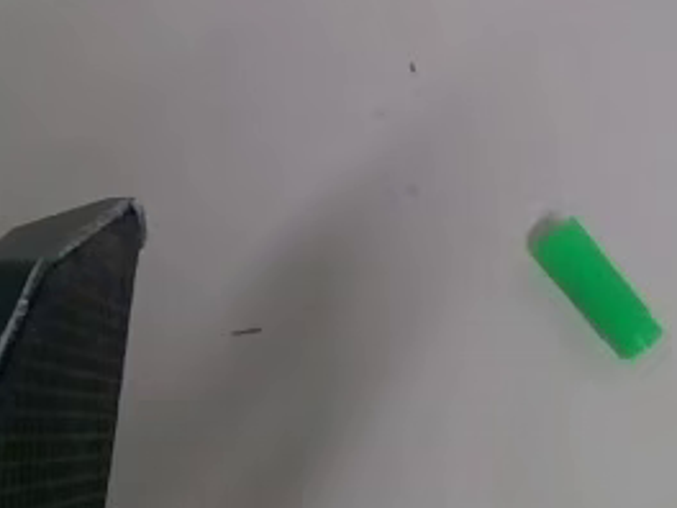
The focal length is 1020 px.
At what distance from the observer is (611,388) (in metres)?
0.20

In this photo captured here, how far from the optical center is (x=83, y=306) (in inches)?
3.17

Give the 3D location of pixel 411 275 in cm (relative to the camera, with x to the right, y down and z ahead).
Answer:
(1.4, 0.4, 20.3)

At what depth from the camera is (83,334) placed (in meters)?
0.08

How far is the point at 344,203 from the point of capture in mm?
204

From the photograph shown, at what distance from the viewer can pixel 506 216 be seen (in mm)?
218

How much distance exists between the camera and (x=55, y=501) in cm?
7.4

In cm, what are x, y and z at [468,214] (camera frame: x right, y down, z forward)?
(2.7, -0.9, 21.5)

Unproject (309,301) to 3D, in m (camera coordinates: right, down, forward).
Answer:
(-0.006, 0.009, 0.191)

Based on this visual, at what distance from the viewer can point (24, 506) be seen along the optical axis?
6.8 centimetres

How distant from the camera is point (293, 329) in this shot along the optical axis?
0.612 feet

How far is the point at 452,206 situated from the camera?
0.21 metres
